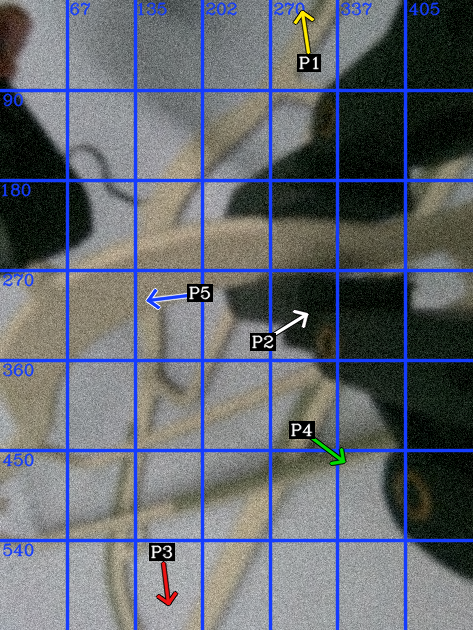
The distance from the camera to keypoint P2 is 7.0cm.
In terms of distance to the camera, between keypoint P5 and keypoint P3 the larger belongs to keypoint P3.
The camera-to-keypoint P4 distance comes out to 16.9cm.
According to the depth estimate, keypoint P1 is 17.6cm from the camera.
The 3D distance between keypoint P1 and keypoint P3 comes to 28.4cm.
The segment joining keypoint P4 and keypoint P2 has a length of 11.8cm.
